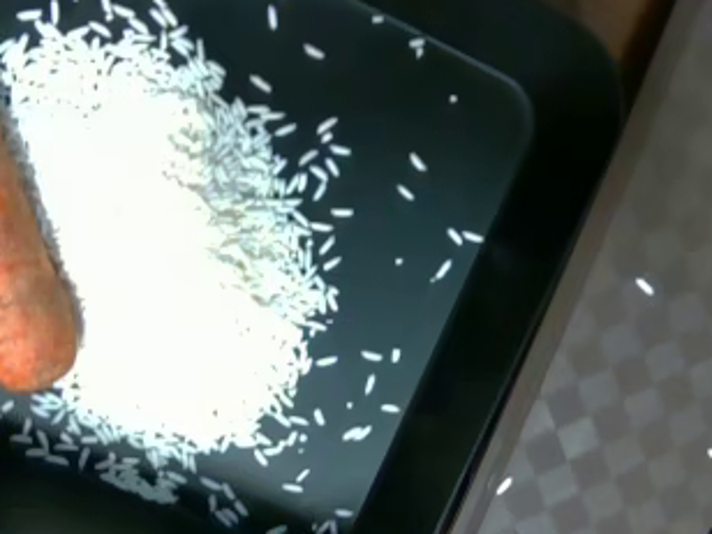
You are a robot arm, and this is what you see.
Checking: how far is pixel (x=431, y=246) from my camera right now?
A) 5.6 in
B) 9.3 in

B) 9.3 in

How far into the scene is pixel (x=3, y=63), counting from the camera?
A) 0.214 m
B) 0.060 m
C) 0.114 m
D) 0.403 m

A) 0.214 m

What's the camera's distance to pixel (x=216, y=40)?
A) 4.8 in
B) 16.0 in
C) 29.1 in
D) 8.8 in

D) 8.8 in

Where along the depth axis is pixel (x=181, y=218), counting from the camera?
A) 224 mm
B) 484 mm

A) 224 mm

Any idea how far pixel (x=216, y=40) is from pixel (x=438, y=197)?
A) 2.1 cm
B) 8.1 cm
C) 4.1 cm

B) 8.1 cm

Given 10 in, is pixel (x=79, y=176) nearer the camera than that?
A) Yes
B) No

A) Yes

